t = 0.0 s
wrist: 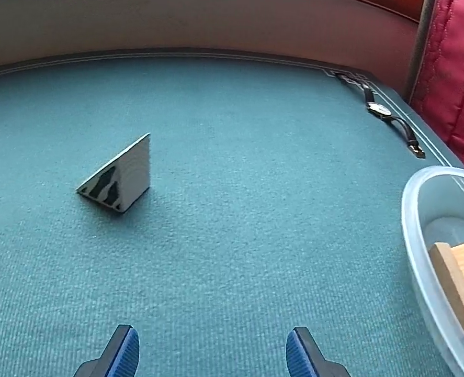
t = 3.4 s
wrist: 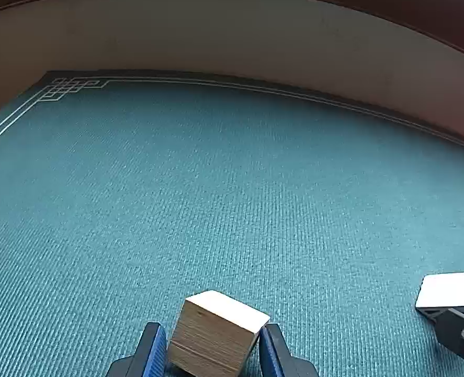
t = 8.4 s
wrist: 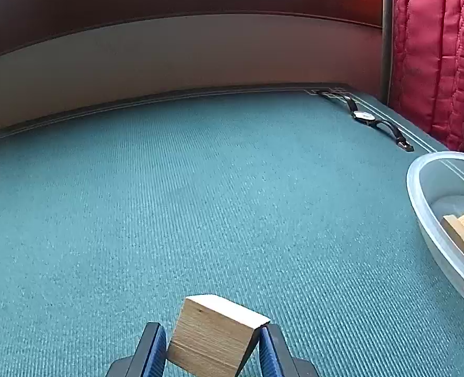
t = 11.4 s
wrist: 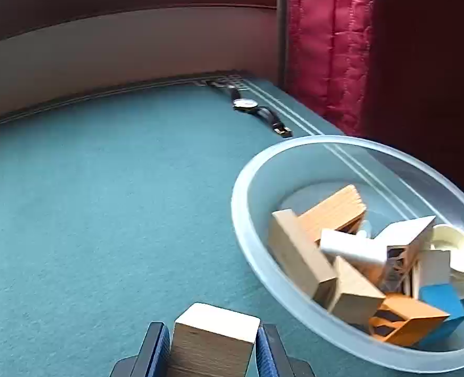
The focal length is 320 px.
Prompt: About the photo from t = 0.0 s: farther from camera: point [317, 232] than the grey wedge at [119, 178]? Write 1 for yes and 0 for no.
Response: 1

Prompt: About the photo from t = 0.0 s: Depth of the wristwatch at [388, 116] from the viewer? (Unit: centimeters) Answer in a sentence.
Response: It's roughly 35.2 centimeters from the lens.

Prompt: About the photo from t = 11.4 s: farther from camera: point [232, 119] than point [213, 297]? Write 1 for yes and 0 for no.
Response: 1

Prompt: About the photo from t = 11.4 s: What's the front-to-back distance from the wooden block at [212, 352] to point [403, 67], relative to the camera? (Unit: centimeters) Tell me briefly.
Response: Approximately 24.7 centimeters.

